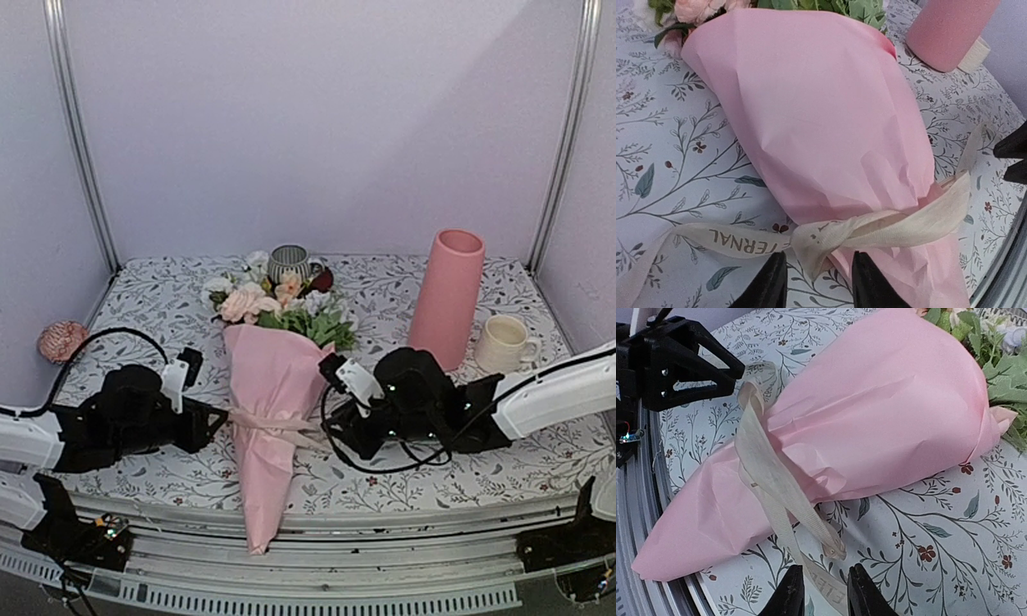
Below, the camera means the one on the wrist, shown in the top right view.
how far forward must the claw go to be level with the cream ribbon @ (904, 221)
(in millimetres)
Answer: The cream ribbon @ (904, 221): 20 millimetres.
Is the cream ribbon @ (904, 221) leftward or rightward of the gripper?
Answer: Right!
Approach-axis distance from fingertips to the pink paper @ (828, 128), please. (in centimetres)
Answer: 7.2 centimetres from the fingertips.
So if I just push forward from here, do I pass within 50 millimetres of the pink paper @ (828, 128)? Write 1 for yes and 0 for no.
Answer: 1
